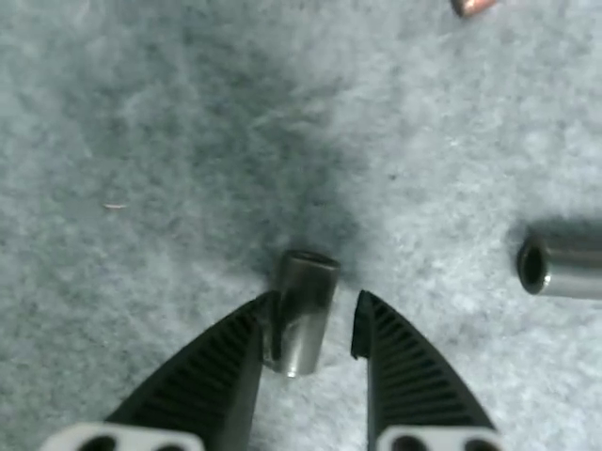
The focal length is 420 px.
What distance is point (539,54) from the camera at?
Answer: The camera is 0.129 metres from point (539,54).
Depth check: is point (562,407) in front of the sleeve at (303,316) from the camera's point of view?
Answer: No
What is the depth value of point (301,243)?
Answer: Estimated at 0.133 metres.
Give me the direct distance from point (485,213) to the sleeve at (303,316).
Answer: Around 0.066 metres.
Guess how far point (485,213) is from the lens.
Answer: Close to 0.133 metres.
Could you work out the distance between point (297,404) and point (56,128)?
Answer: ~0.113 metres
